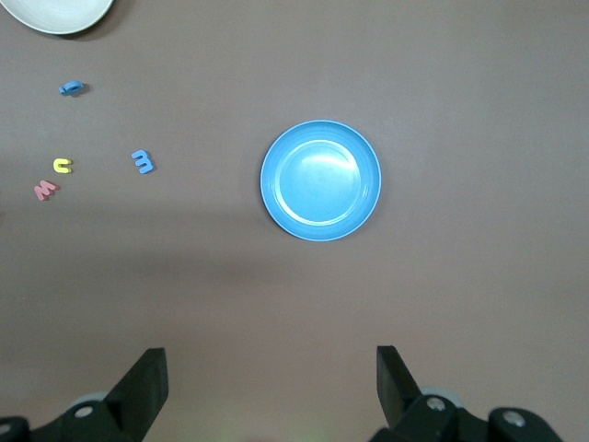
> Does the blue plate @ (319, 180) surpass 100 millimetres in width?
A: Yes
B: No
A
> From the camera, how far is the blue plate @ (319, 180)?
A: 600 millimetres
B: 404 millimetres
A
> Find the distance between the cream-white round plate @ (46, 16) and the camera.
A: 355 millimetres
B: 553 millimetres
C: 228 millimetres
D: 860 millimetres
B
